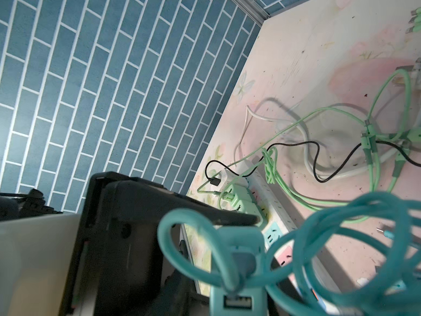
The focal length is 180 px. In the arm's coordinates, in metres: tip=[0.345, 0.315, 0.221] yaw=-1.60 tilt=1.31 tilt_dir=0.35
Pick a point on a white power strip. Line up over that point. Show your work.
White power strip: at (273, 215)
Spot straight below the gripper: (382, 285)
Offset right in the picture ≈ -0.101 m
Offset up in the picture ≈ 0.096 m
Picture right, in the arm's axes = (cos(yaw), sin(yaw)) = (cos(-1.60), sin(-1.60)) = (-0.029, -1.000)
Picture up, in the arm's axes = (-sin(yaw), cos(yaw)) = (1.000, -0.029)
Move = offset right × picture right + offset up × picture up = -0.101 × (-0.029, -1.000) + 0.096 × (1.000, -0.029) = (0.099, 0.098) m
Target = tip + move = (0.345, 0.315) + (0.099, 0.098) = (0.444, 0.413) m
Length of the move = √(0.099² + 0.098²) = 0.139 m
Lined up to begin with (within 0.02 m)? 0.139 ≥ 0.02, so no
